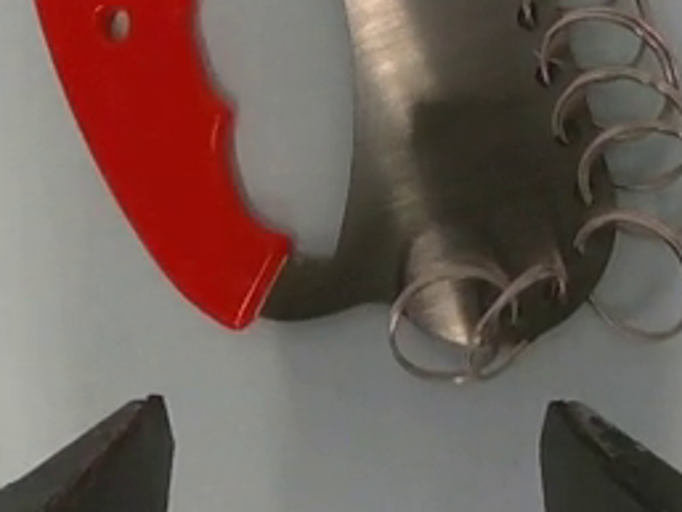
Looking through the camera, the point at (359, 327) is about 189 mm away.
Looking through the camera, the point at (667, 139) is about 172 mm away.
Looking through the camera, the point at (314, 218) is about 190 mm away.
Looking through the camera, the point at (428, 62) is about 181 mm away.
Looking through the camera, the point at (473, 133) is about 179 mm away.
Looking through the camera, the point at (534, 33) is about 175 mm away.
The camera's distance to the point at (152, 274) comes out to 199 mm.
